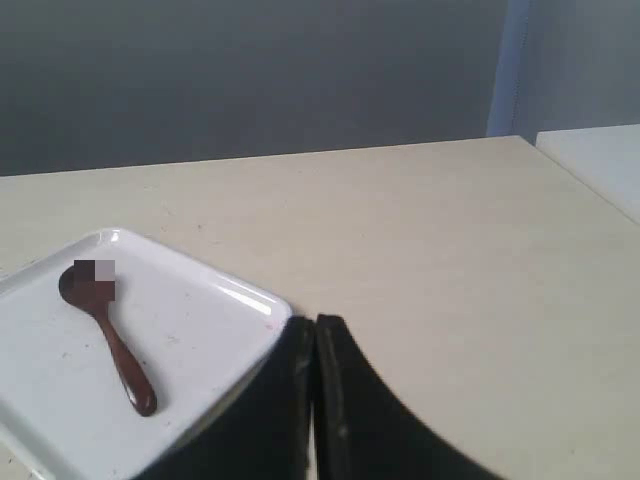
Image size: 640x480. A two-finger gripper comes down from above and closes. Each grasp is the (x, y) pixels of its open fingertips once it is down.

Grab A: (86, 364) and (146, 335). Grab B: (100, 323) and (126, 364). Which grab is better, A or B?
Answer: A

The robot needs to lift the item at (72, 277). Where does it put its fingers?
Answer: [[88, 346], [129, 326]]

